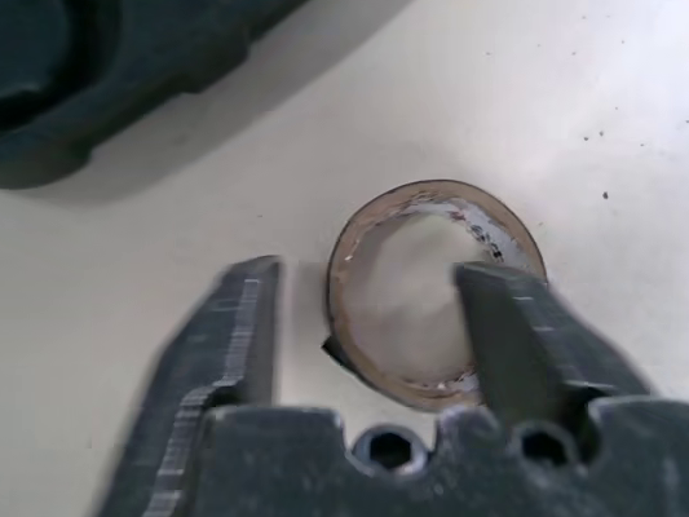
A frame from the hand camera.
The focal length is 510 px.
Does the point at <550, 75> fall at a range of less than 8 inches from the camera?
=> Yes
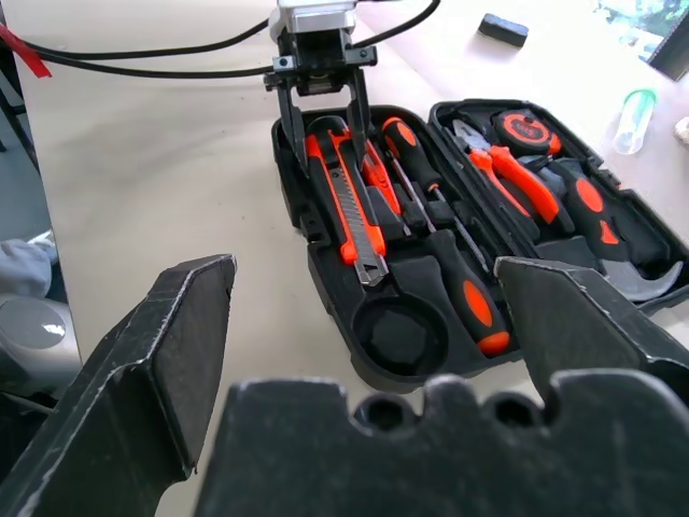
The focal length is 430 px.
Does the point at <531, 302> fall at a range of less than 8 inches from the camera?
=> Yes
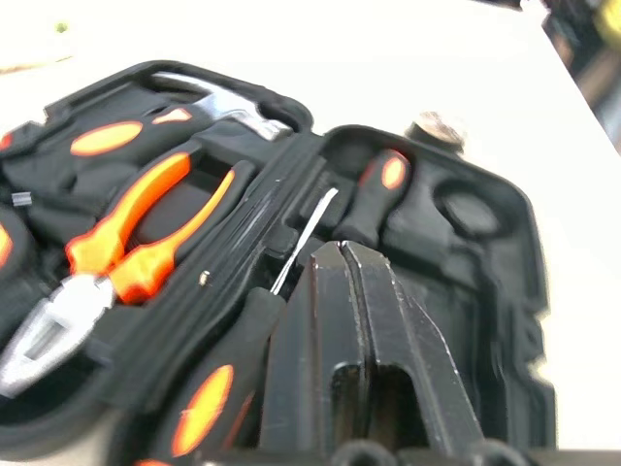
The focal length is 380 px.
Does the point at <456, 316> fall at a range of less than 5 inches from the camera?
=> No
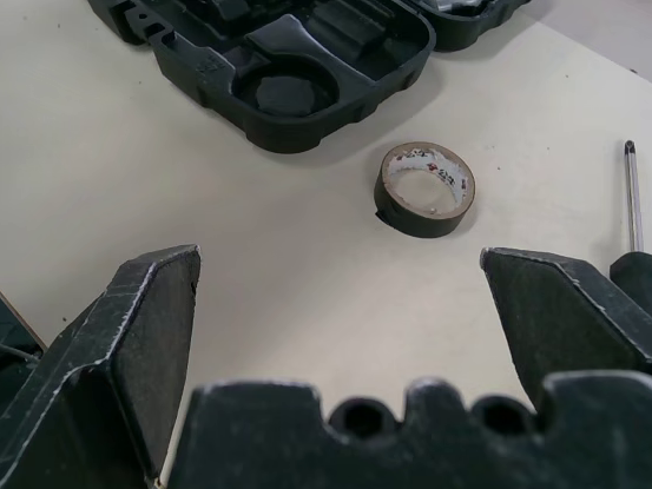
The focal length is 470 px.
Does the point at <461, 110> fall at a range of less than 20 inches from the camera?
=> Yes
